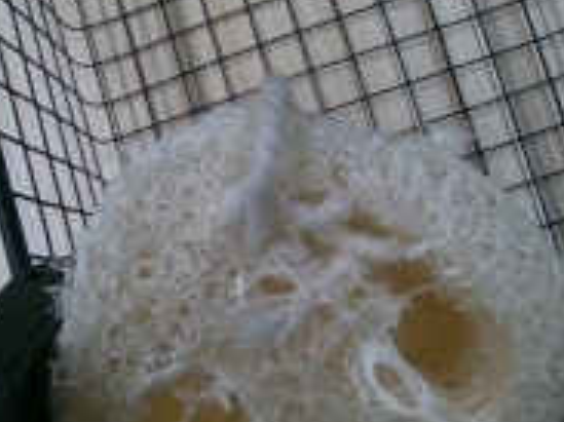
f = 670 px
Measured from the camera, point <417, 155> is 61 millimeters away.
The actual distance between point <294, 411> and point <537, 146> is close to 160 millimeters.
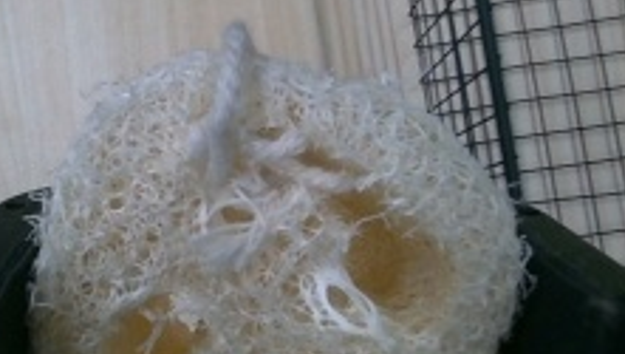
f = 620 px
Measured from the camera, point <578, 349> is 72 millimeters away.
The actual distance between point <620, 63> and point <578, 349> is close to 210 millimeters.
